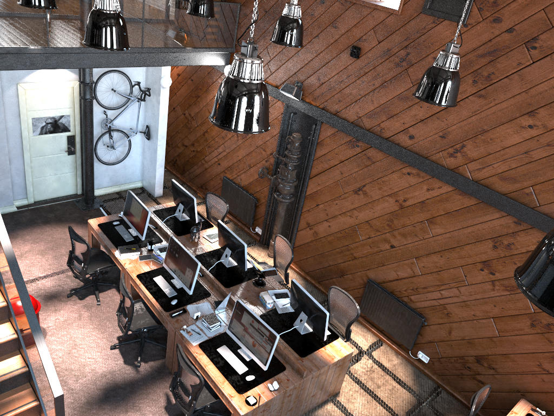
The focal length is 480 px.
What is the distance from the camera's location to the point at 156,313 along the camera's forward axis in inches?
240

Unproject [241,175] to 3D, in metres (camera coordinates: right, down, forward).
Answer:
(-0.67, -0.62, 9.12)

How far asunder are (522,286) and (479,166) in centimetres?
391

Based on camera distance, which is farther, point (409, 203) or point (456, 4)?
point (409, 203)

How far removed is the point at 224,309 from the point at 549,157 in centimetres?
417

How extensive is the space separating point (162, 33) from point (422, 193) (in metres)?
4.60

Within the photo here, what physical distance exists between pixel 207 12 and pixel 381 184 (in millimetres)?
3671

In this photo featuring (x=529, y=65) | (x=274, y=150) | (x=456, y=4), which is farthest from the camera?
(x=274, y=150)

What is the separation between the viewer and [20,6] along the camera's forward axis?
600cm

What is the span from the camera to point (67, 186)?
364 inches

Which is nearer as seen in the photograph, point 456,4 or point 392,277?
point 456,4

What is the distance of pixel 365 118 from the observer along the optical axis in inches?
265

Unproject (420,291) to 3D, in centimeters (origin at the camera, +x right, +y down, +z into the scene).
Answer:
(200, 115, 666)

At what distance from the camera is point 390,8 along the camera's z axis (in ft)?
19.9

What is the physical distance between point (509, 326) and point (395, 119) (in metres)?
2.94

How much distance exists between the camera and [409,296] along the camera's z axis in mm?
6834

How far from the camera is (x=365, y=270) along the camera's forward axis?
24.1 feet

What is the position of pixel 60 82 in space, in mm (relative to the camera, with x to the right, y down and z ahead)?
(-3710, -2145, 8215)

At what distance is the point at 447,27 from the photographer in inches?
221

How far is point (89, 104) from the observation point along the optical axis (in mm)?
8213

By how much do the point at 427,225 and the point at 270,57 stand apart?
373 centimetres

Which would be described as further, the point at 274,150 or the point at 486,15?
the point at 274,150

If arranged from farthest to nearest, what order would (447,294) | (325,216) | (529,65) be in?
(325,216)
(447,294)
(529,65)
